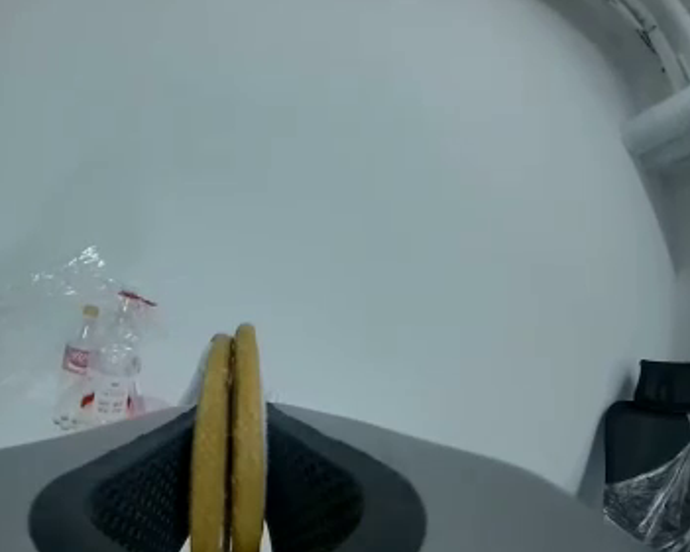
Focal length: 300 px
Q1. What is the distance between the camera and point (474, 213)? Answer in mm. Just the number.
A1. 725

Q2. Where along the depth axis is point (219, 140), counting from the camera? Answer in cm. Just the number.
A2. 52.6

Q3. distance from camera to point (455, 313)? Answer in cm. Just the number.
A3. 68.0

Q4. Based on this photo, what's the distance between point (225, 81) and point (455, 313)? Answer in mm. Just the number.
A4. 719

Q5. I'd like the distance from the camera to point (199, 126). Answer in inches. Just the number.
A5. 20.2

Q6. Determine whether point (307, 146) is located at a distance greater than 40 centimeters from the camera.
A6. Yes.

